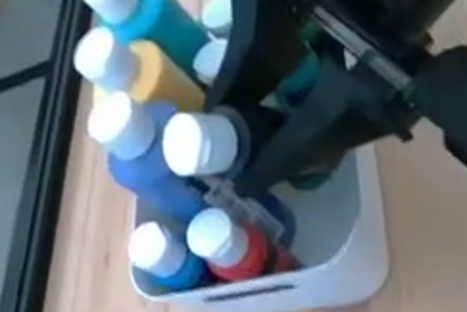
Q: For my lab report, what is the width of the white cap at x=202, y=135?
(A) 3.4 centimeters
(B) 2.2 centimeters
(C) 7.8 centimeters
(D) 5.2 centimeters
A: A
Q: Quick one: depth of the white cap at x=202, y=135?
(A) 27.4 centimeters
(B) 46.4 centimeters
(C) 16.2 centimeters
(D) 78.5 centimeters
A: A
